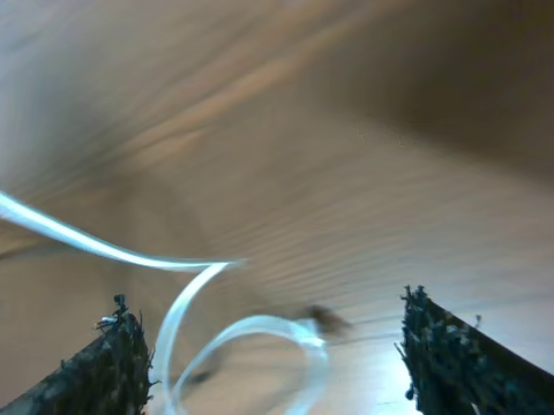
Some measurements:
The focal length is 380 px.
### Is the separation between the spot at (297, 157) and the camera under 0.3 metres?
yes

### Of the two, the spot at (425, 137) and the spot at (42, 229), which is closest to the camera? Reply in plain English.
It looks like the spot at (425, 137) is nearer.

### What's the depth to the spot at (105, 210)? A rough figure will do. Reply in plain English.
The spot at (105, 210) sits about 0.33 metres away.

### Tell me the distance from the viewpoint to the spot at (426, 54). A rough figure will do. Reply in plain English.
Roughly 0.19 metres.

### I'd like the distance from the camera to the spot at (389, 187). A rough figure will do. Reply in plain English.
Depth: 0.20 metres.

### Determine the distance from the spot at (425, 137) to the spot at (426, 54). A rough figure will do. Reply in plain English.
0.04 metres

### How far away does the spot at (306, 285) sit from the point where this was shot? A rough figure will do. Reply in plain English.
Around 0.23 metres.

